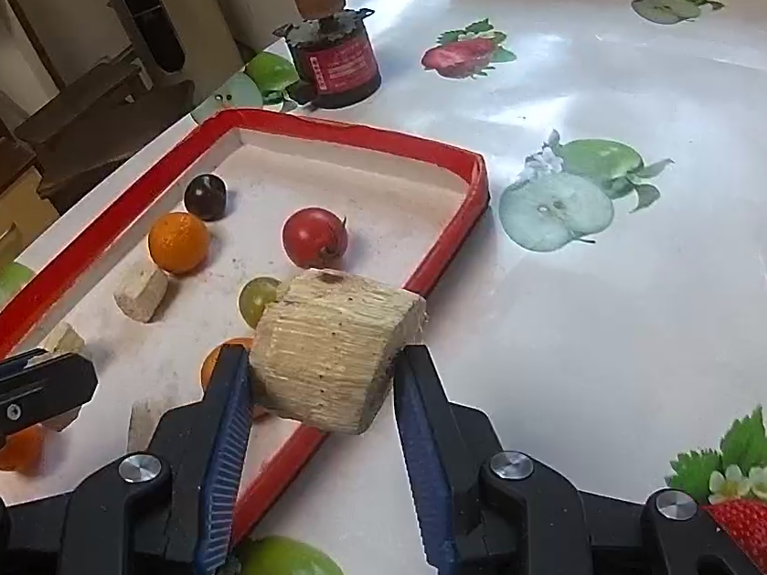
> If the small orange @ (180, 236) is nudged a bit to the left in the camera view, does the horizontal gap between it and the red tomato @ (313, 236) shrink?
no
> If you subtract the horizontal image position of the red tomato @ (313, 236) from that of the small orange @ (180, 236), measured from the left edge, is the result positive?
no
